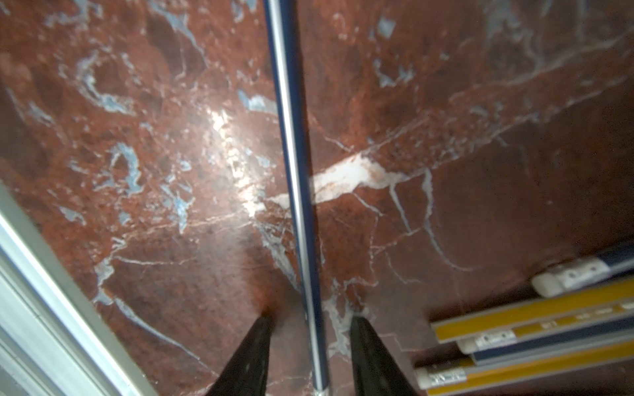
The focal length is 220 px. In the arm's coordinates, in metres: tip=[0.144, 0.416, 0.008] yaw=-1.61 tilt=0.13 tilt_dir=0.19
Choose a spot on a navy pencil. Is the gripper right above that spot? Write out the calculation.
Navy pencil: at (291, 154)
Spot straight below the gripper: (310, 326)
Error right in the image ≈ -0.007 m
Error up in the image ≈ 0.069 m
Image right, in the arm's axes = (cos(yaw), sin(yaw)) = (cos(-1.61), sin(-1.61)) = (-0.039, -0.999)
Image up, in the arm's axes = (-sin(yaw), cos(yaw)) = (0.999, -0.039)
Move = error right × image right + error up × image up = -0.007 × (-0.039, -0.999) + 0.069 × (0.999, -0.039) = (0.069, 0.004) m
Goal = tip + move = (0.144, 0.416) + (0.069, 0.004) = (0.213, 0.420) m
Length of the move = √(0.069² + 0.004²) = 0.069 m
Lined up (within 0.02 m)? 0.069 ≥ 0.02, so no
